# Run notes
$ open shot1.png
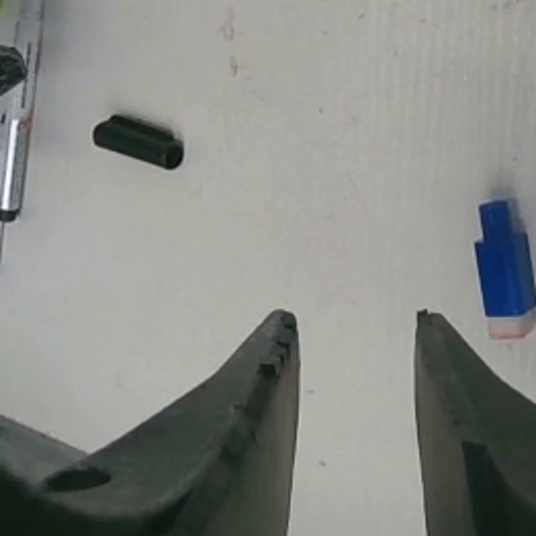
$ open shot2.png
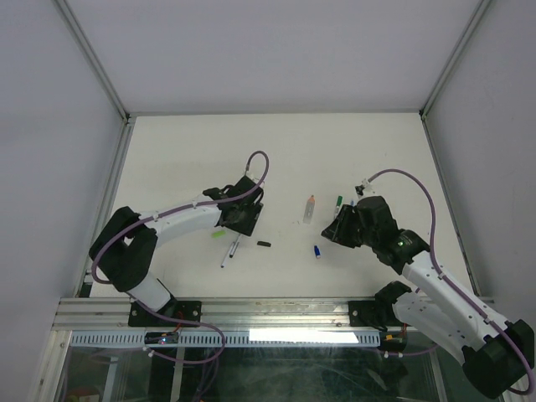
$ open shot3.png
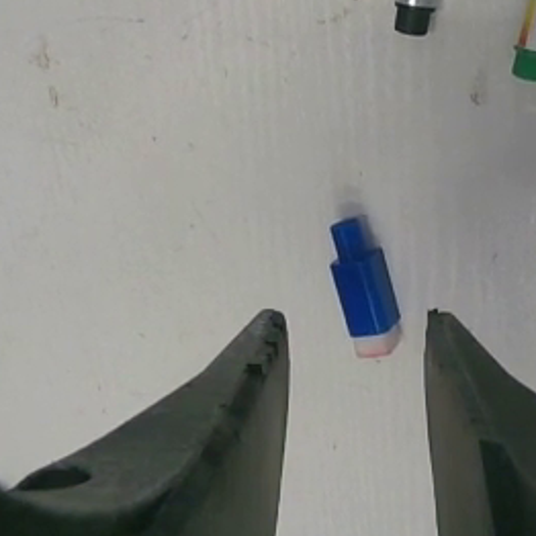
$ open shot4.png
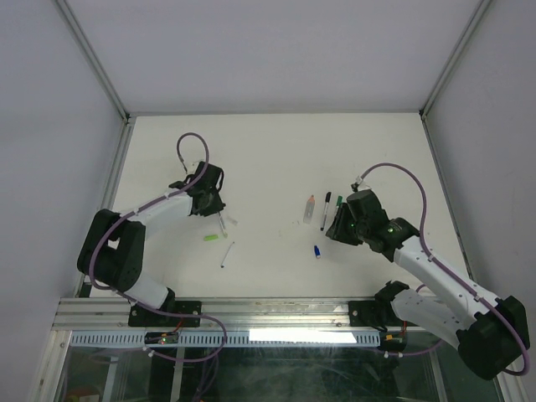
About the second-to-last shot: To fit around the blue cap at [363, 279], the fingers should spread 1.5 cm.
